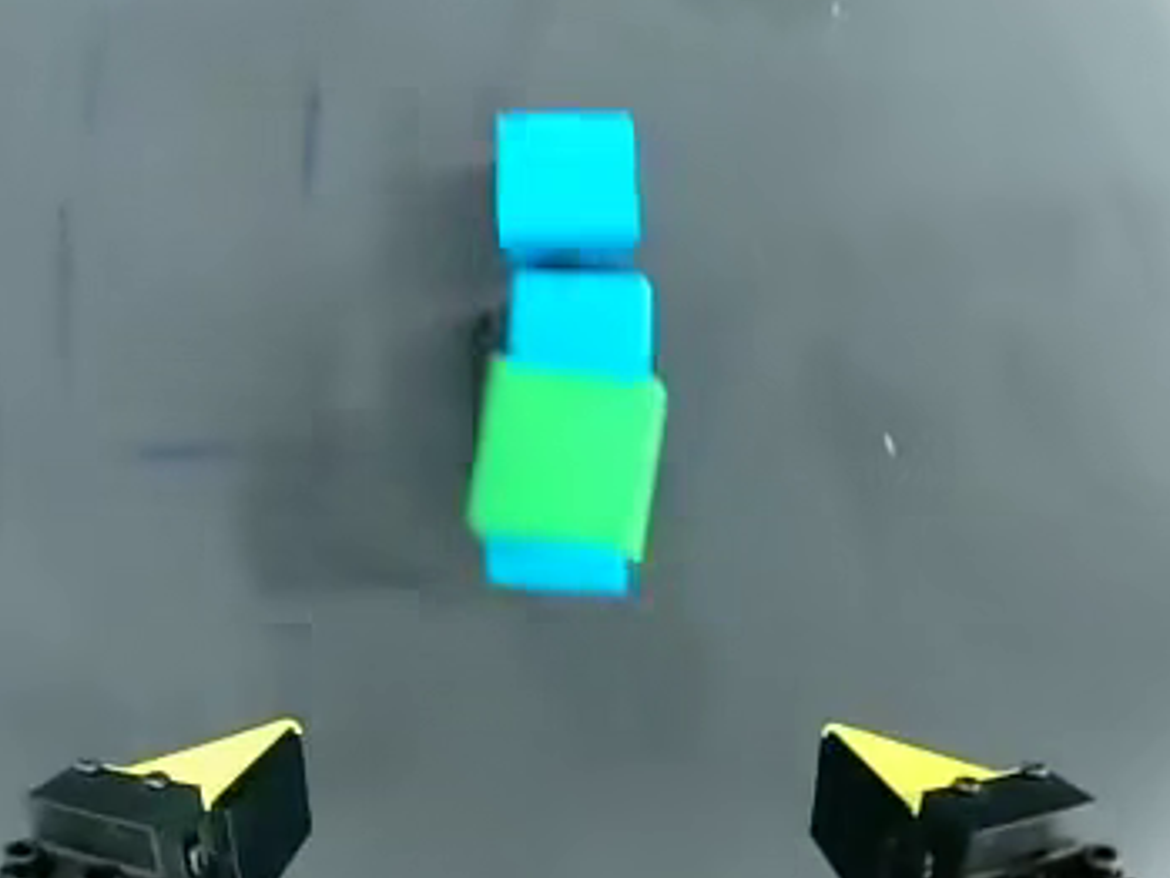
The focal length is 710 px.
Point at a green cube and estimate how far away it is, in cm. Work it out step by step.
Position in the image: (568, 454)
Opposite edges: (476, 445), (655, 472)
Span in the image = √((655 - 476)² + (472 - 445)²) = 181 px
True span ≈ 3.1 cm
Distance from the camera = focal length × true span / span in the image = 710 × 3.1 / 181 = 12.2 cm
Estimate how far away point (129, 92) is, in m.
0.168
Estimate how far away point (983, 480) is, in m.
0.179
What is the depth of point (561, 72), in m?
0.170
